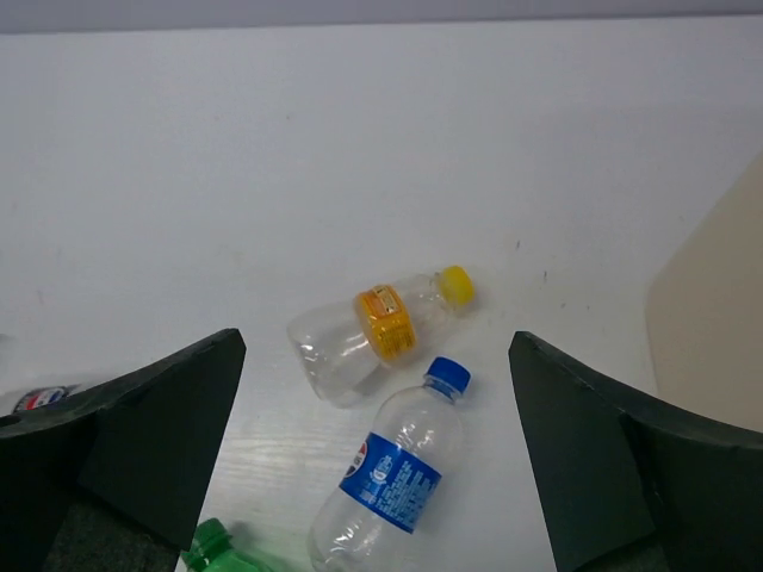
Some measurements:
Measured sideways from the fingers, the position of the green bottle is 11.0 centimetres left.
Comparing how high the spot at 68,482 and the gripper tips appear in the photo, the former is lower.
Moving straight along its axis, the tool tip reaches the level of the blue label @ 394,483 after 0.9 centimetres.
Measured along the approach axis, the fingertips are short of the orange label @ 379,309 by 12.4 centimetres.
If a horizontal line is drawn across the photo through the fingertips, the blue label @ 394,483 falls below it.
